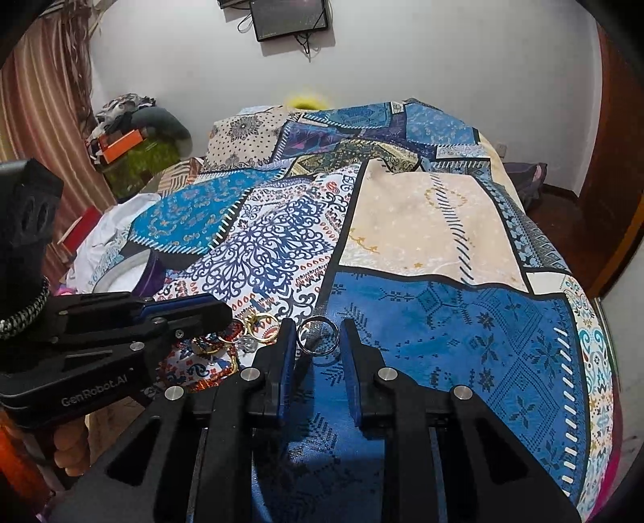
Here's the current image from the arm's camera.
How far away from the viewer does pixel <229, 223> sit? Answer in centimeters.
~30.8 centimeters.
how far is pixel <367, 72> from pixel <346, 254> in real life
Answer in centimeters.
~138.3 centimeters.
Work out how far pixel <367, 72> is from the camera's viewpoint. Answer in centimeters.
~103.9 centimeters.
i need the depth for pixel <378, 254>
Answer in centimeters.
~19.1 centimeters.
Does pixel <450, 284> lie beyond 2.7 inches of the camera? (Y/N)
Y.
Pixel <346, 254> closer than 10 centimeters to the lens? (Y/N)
N.
